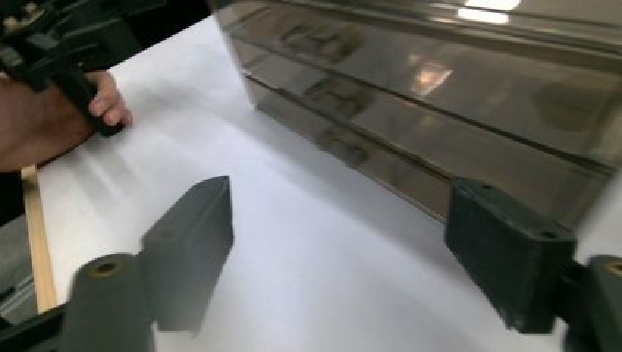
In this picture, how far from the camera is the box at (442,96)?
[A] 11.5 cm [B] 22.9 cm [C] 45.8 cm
A
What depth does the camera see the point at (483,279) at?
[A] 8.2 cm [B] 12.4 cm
A
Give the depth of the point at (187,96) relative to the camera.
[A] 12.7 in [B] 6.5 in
A
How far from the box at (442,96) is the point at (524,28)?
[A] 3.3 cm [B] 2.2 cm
A
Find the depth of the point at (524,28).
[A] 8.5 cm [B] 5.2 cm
A
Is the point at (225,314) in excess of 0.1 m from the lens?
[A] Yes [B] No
A
